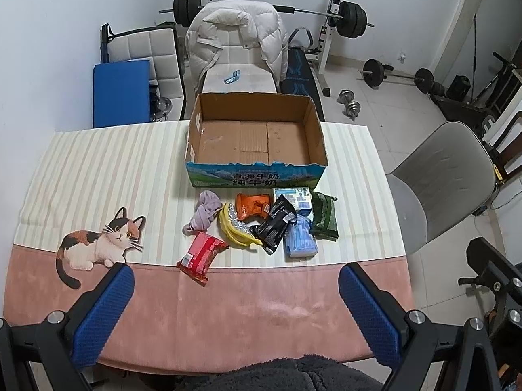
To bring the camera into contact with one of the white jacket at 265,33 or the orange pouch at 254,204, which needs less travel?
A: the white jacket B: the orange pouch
B
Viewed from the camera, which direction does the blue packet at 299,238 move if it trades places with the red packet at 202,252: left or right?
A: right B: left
B
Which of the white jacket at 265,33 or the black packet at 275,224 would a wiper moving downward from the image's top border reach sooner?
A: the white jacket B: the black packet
A
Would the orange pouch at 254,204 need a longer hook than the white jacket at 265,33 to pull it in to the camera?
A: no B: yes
A
